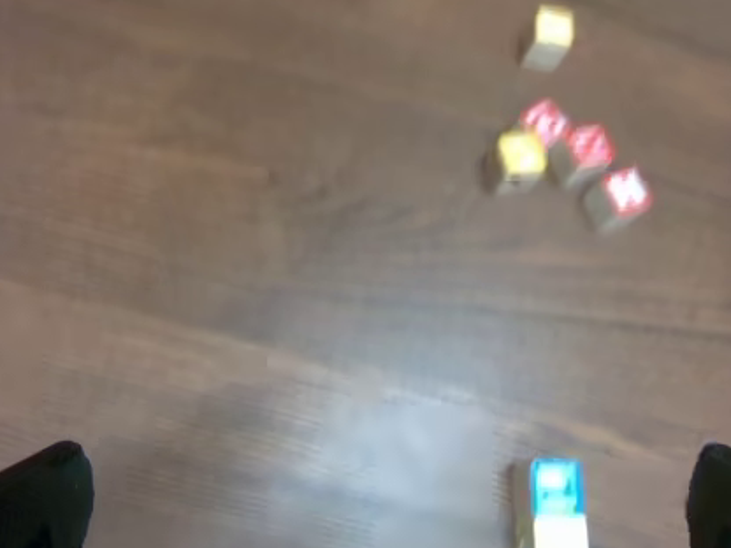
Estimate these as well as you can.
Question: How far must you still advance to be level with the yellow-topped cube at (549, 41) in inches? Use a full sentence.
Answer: The yellow-topped cube at (549, 41) lies ahead of the gripper tips, along the gripper axis, by 16.1 inches.

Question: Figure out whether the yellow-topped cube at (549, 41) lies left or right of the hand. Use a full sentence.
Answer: Compared with the jaws, the yellow-topped cube at (549, 41) is off to the right.

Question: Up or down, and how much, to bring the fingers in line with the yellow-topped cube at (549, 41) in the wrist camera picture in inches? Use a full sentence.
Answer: Seen from the wrist camera, the yellow-topped cube at (549, 41) sits off the gripper axis vertically, at 1.6 inches up.

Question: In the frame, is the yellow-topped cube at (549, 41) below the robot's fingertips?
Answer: No.

